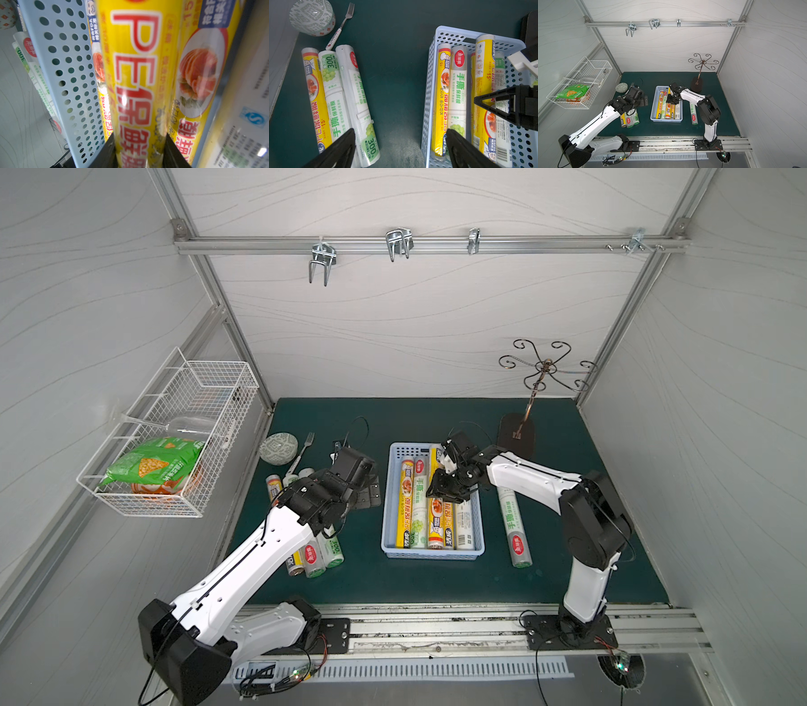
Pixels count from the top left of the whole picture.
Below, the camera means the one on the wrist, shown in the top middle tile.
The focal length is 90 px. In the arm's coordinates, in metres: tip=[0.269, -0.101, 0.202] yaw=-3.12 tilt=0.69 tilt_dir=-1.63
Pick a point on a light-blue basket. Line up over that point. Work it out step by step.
Light-blue basket: at (428, 87)
Spot straight below the gripper: (398, 115)
Offset right in the picture ~ 0.086 m
Offset up in the picture ~ 0.075 m
Picture right, in the arm's axes = (cos(yaw), sin(yaw)) = (cos(-3.12), sin(-3.12)) = (-1.000, -0.022)
Picture up, in the arm's axes = (-sin(yaw), cos(yaw)) = (0.022, -1.000)
Move = offset right * picture right + offset up * picture up = 0.086 * (-1.000, -0.022) + 0.075 * (0.022, -1.000) = (-0.084, -0.077) m
New position = tip + move = (0.269, -0.101) + (-0.084, -0.077) = (0.185, -0.178) m
Length of the move = sqrt((-0.084)**2 + (-0.077)**2) = 0.114 m
Lined up to begin with (within 0.02 m)? 0.114 >= 0.02, so no
